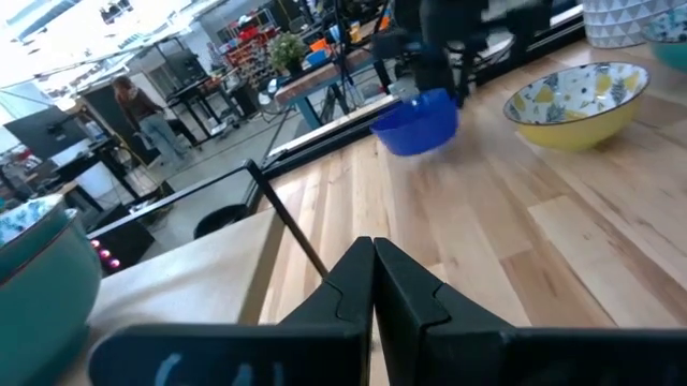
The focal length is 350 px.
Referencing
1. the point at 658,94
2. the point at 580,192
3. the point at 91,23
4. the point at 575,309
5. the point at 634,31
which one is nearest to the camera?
the point at 575,309

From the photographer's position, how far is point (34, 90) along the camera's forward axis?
13.178 ft

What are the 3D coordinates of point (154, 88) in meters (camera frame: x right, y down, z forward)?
(-2.524, -1.416, 4.531)

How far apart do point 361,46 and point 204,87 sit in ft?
12.843

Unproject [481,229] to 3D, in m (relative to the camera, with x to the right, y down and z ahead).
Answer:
(0.128, 0.032, 0.328)

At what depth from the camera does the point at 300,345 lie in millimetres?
35

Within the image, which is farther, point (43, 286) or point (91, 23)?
point (91, 23)

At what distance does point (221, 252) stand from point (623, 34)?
580 millimetres

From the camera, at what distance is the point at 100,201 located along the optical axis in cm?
360.2

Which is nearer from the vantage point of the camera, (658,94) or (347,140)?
(658,94)

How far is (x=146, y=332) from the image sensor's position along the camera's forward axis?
34mm

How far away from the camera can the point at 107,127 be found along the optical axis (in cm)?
383.8

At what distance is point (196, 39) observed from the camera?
182.42 inches

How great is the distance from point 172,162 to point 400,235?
455.4cm

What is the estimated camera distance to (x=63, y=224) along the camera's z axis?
16.4 centimetres

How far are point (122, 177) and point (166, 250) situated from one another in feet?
4.095

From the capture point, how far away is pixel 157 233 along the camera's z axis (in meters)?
3.601

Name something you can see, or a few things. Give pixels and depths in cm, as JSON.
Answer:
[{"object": "table", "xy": [472, 214], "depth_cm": 35.0}]
